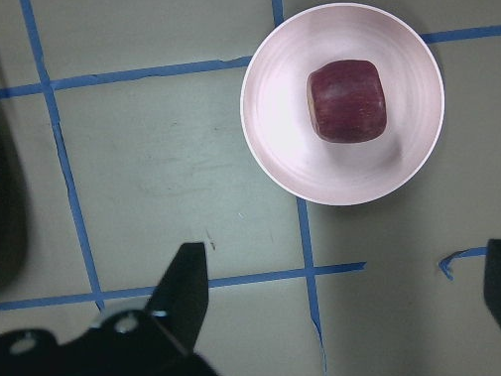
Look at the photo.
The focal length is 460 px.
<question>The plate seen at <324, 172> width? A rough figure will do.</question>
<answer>19 cm.</answer>
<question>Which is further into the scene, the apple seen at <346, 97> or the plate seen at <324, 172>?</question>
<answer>The plate.</answer>
